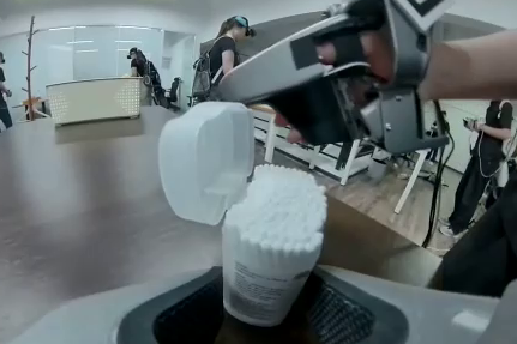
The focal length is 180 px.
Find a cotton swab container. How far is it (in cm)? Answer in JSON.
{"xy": [269, 255], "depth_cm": 7.1}
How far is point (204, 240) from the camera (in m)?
0.144
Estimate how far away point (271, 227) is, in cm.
7.7
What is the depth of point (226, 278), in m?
0.095
